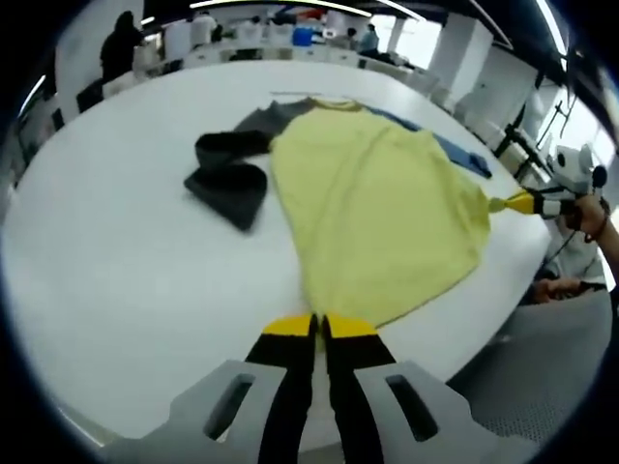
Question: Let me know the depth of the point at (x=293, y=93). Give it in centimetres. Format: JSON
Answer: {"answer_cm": 41.4}

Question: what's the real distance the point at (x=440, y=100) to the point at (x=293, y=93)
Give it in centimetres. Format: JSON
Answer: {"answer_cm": 349.9}

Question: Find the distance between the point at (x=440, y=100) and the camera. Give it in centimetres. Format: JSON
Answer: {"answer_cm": 250.1}

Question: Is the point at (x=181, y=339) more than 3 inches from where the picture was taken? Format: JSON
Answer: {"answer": true}

